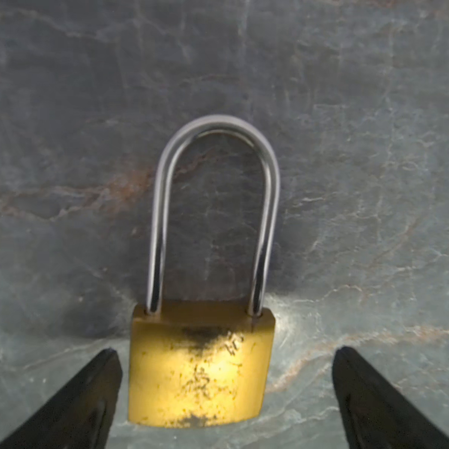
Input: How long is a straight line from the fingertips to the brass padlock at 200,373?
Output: roughly 0.009 metres
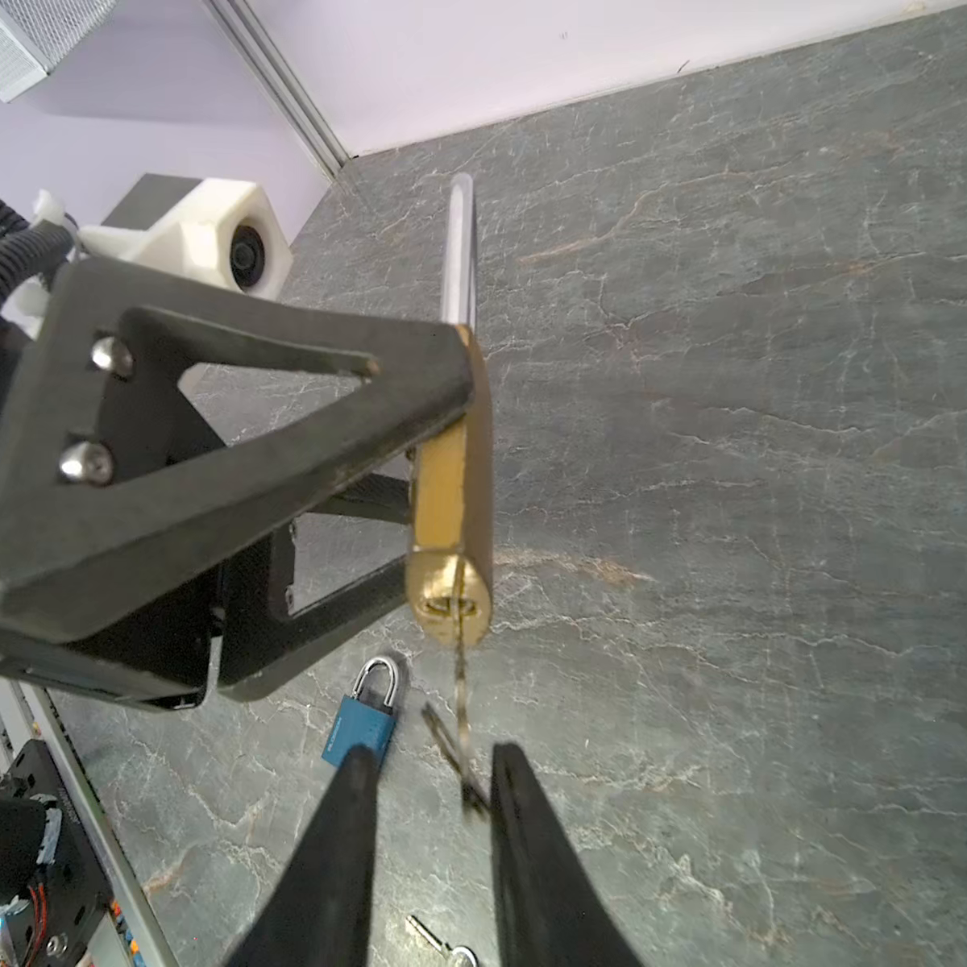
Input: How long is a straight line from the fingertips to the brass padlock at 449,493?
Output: roughly 0.047 metres
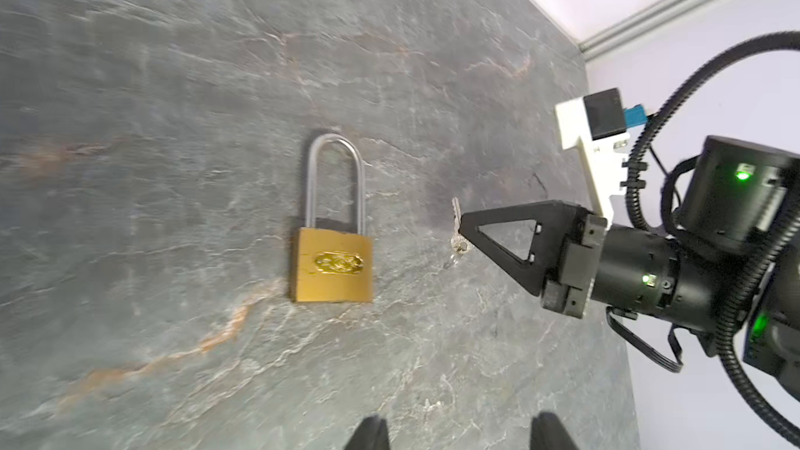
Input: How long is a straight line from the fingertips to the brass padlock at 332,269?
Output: roughly 0.186 metres
